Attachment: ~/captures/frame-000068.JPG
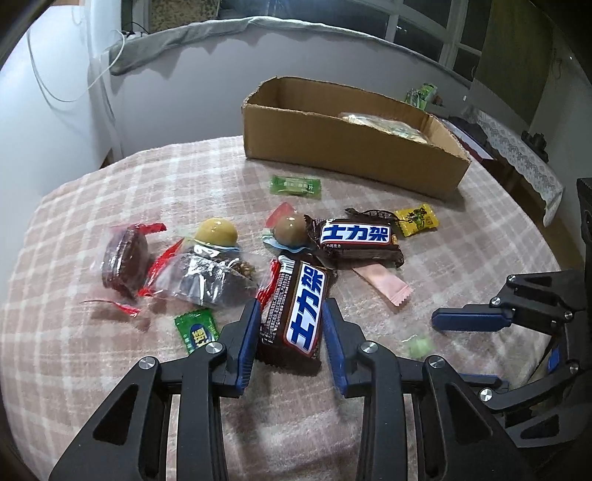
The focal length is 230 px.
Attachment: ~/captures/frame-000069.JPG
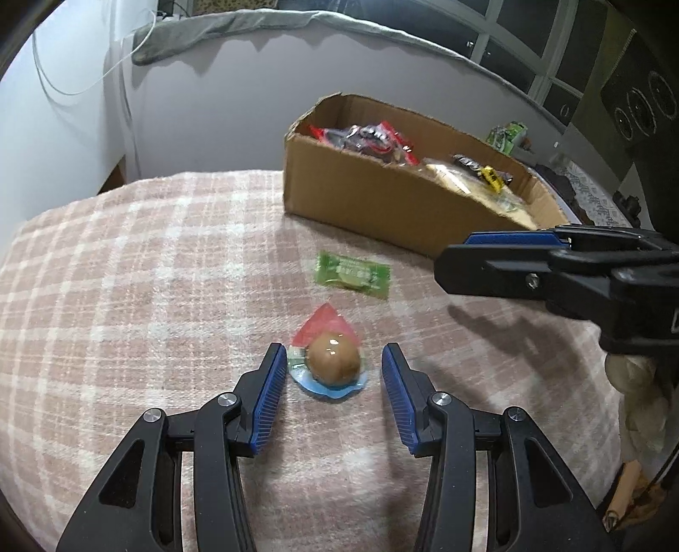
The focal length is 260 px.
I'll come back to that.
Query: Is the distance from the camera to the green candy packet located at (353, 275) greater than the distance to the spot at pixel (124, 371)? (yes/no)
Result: Yes
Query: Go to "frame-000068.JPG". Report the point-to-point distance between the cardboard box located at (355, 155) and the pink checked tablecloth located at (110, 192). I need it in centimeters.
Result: 26.9 cm
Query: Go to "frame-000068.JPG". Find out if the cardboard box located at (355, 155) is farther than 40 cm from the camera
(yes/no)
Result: No
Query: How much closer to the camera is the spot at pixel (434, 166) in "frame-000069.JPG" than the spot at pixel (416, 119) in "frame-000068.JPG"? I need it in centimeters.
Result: 7.8 cm
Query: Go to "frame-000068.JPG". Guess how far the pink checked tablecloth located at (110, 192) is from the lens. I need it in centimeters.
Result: 19.2 cm
